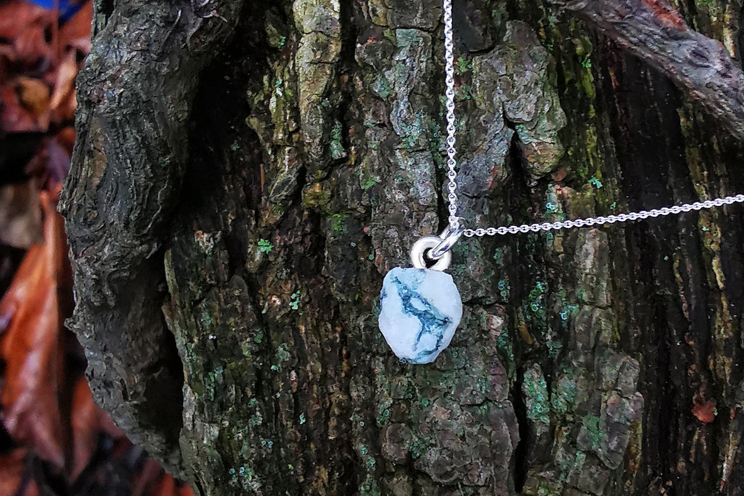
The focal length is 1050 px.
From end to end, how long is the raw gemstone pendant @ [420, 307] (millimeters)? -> It comes to about 18 millimeters.
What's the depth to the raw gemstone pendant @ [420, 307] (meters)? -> Approximately 0.151 meters.
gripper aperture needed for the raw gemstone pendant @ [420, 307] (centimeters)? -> 1.2 centimeters, roughly.
